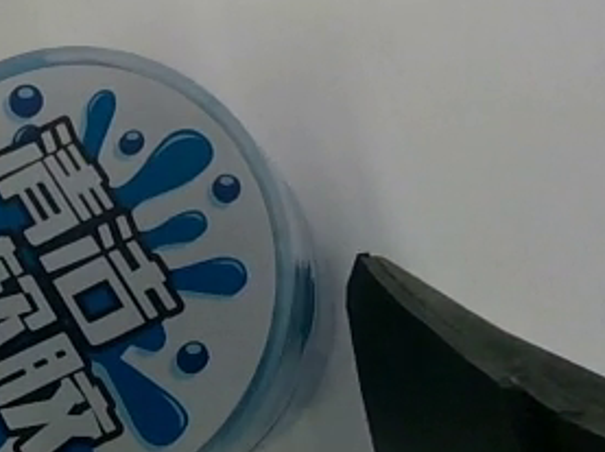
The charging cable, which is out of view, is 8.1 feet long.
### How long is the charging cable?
The charging cable is 8.1 feet long.

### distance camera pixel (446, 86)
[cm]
about 18.3 centimeters

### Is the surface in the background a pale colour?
Yes, the background surface is pale.

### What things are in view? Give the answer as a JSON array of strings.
["round object with blue splash designs and block lettering", "dark pointed gripper finger", "pale plain surface"]

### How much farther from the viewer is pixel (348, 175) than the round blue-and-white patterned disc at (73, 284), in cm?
about 6.8 centimeters

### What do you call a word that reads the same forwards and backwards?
A palindrome.

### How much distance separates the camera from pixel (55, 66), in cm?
about 12.0 centimeters

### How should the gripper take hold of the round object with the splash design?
Grip it gently by its rim.

